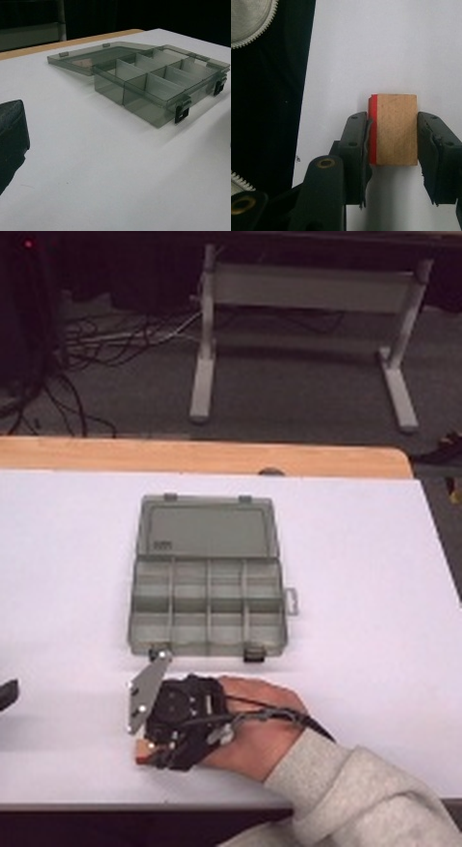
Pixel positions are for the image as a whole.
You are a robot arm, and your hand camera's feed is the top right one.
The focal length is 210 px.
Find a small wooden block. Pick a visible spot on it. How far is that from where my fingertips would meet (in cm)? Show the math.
Where the fingertips would meet: at (391, 127), depth ≈ 11.2 cm
Small wooden block: at (393, 130), depth ≈ 8.8 cm
Ahead = object depth - fingertip depth = 8.8 - 11.2 = -2.4 cm
Right of the fingertips ≈ -0.1 cm
Down from the fingertips ≈ 0.0 cm
Total distance = √(ahead² + right² + down²) = √((-2.4)² + (-0.1)² + 0.0²) = 2.4 cm
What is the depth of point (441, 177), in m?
0.070
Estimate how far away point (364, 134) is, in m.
0.082
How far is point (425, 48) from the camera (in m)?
0.126
